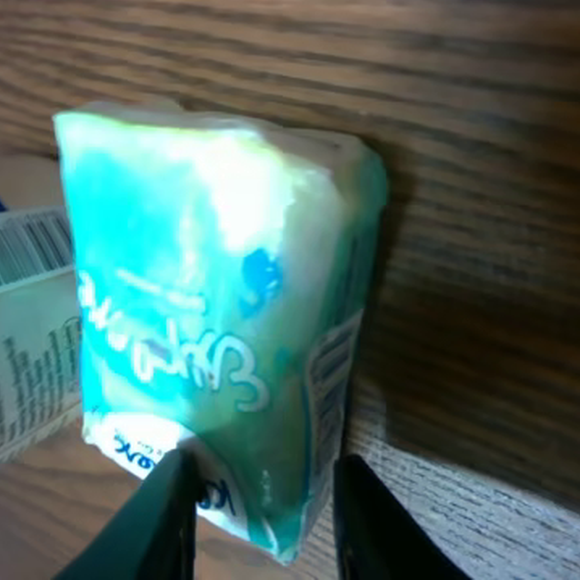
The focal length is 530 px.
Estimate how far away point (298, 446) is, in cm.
8.5
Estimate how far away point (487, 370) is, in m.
0.089
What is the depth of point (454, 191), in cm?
8.3
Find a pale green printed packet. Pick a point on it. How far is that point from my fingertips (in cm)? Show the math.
Where the fingertips would meet: pixel (277, 479), depth ≈ 9.5 cm
Pale green printed packet: pixel (223, 202), depth ≈ 7.4 cm
Ahead = object depth - fingertip depth = 7.4 - 9.5 = -2.1 cm
Right of the fingertips ≈ -0.7 cm
Down from the fingertips ≈ -4.7 cm
Total distance = sqrt(ahead^2 + right^2 + down^2) = sqrt((-2.1)^2 + (-0.7)^2 + (-4.7)^2) = 5.2 cm
